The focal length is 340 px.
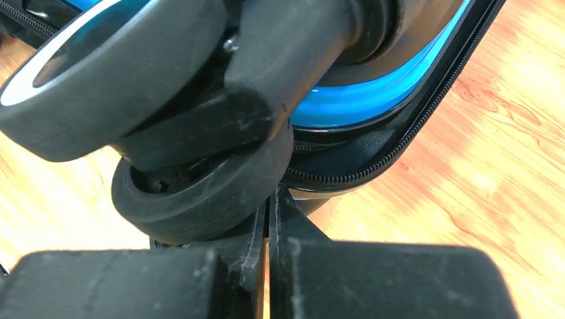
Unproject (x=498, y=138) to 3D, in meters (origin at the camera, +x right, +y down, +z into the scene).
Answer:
(0.184, -0.018, 0.292)

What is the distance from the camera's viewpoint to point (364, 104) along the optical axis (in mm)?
137

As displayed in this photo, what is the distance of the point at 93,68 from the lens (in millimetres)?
54

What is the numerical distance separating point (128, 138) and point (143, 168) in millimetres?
10

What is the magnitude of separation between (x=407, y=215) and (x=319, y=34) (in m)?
0.221

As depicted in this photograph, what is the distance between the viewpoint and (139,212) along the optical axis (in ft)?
0.272

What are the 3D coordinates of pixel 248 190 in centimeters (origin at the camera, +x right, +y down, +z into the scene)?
(-0.8, 0.7, 7.8)

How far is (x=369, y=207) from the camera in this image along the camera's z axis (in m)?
0.262

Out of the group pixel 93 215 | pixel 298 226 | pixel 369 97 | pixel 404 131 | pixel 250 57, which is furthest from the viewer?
pixel 93 215

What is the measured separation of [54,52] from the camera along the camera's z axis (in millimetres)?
73

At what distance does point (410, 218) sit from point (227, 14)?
0.235m

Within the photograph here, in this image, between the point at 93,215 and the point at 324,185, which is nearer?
the point at 324,185

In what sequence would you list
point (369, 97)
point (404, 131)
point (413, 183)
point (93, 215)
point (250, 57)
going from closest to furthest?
point (250, 57), point (369, 97), point (404, 131), point (93, 215), point (413, 183)

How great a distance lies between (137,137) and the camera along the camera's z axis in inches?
2.82

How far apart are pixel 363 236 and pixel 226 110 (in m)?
0.212

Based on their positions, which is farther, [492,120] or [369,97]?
[492,120]

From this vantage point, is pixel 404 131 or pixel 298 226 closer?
pixel 298 226

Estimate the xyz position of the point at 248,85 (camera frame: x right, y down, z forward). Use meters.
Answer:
(-0.006, -0.014, 0.063)

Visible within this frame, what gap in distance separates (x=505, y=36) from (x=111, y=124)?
0.388 metres

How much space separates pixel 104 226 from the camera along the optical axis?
242 millimetres

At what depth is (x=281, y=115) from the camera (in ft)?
0.225

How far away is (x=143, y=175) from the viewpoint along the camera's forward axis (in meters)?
0.086
